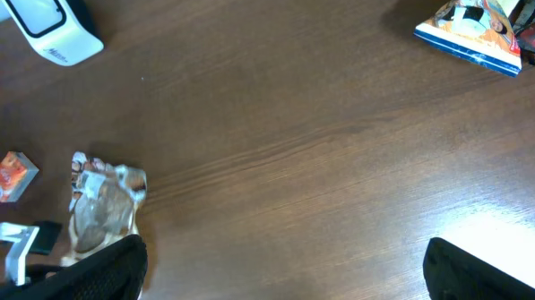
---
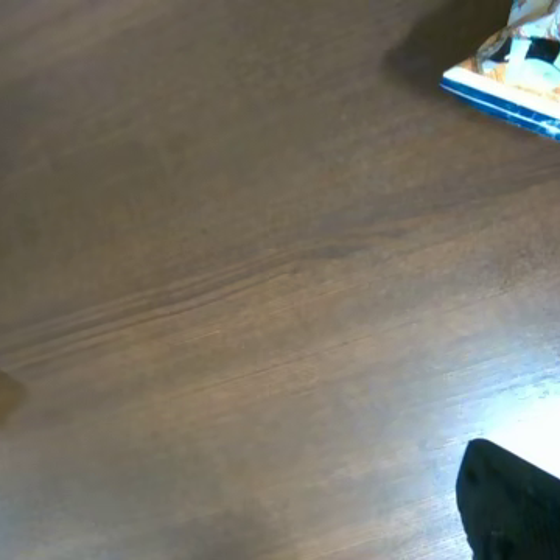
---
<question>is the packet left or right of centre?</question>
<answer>right</answer>
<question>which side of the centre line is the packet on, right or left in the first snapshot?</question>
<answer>right</answer>
